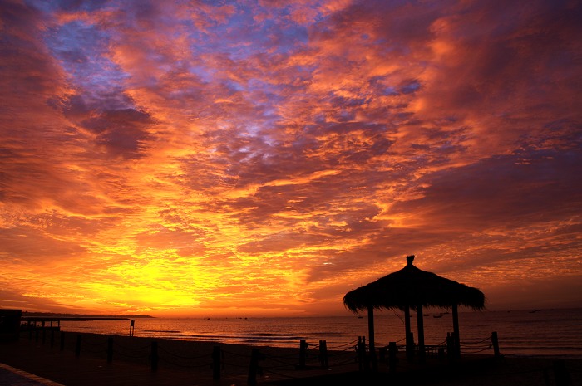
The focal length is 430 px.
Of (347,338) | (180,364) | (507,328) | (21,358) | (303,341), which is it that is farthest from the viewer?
(507,328)

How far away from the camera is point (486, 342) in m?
48.9

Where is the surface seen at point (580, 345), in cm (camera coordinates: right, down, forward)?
(2834, 1496, 4194)

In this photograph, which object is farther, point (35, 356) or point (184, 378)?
point (35, 356)

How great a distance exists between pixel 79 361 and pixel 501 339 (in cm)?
5455

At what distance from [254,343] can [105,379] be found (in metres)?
47.0

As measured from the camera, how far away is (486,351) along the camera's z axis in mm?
38906

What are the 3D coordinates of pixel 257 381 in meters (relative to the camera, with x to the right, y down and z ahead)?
(-0.95, 5.32, 12.09)

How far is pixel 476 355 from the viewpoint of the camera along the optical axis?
62.2ft

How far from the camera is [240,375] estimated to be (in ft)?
44.7

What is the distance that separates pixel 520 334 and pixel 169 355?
51.8 meters

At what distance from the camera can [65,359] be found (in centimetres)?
1812

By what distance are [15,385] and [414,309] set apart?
14.4 m

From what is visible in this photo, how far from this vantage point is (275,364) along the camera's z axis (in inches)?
997

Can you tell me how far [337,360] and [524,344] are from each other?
29028 millimetres

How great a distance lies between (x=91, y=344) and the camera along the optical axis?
4028cm

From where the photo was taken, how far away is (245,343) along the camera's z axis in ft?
185

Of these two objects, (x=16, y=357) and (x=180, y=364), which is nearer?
(x=16, y=357)

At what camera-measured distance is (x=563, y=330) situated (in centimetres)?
6544

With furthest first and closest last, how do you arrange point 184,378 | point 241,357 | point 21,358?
point 241,357 → point 21,358 → point 184,378

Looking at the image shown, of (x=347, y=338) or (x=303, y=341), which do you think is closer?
(x=303, y=341)

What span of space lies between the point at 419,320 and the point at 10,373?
14086 mm

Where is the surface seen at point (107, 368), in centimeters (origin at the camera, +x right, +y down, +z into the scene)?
(-628, 603, 1468)
